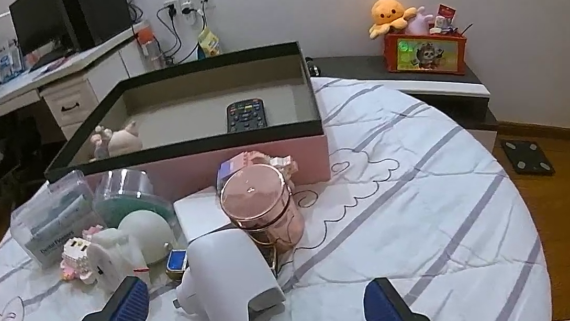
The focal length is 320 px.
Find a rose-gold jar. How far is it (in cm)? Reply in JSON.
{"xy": [256, 196], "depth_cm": 20.5}
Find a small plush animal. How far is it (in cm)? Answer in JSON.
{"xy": [390, 14], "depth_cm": 98.3}
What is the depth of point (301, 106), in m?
0.369
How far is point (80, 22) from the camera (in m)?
1.083
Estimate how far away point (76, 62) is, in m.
1.015
